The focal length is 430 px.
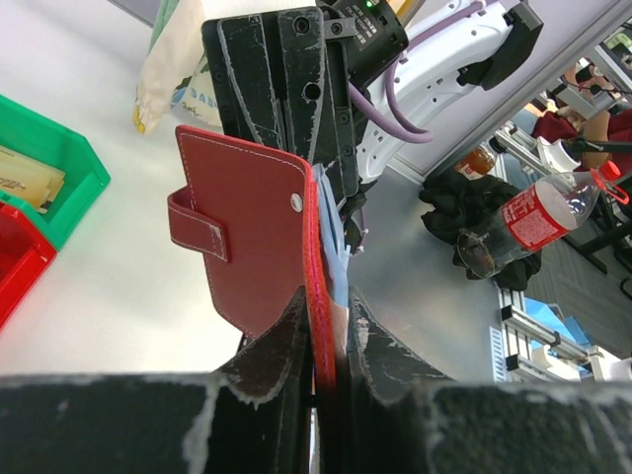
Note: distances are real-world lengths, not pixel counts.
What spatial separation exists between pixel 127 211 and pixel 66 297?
0.136 m

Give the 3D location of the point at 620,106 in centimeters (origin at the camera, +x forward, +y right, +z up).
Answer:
(92.7, 68.7, 29.6)

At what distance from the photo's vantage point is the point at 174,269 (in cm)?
55.3

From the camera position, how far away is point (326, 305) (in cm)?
10.6

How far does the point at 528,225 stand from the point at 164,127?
0.629 meters

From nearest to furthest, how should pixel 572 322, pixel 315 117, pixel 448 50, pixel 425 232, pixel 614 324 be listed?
pixel 315 117
pixel 448 50
pixel 425 232
pixel 572 322
pixel 614 324

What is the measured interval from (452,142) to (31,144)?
755 millimetres

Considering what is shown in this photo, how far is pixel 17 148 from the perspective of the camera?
1.682ft

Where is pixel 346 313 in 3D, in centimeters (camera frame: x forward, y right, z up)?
(11.0, 0.8, -2.0)

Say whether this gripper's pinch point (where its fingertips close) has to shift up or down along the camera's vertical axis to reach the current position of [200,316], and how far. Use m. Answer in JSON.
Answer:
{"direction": "down", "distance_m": 0.080}

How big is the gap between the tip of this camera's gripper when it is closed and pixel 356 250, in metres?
0.597

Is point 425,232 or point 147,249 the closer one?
point 147,249

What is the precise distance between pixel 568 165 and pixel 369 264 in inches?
40.57

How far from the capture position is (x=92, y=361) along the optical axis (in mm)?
454

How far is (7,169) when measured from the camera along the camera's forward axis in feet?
1.631

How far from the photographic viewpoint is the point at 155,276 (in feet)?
1.757

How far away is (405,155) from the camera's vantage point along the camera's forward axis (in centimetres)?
95.7

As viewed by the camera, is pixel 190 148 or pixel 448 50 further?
pixel 448 50

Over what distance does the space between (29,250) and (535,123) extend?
1.673 m

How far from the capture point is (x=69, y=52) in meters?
0.645

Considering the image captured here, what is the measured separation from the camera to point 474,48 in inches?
16.06

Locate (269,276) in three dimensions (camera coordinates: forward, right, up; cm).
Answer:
(18.0, -2.0, -1.7)

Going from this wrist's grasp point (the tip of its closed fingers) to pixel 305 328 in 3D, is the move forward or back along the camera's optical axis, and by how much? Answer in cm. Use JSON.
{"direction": "back", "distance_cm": 4.7}

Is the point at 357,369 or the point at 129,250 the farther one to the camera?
the point at 129,250

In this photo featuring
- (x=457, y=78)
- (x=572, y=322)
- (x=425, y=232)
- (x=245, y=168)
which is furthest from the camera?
(x=572, y=322)

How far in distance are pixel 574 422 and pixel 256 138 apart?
0.617 ft

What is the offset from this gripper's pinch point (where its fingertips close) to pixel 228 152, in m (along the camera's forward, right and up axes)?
(0.013, -0.037, 0.051)
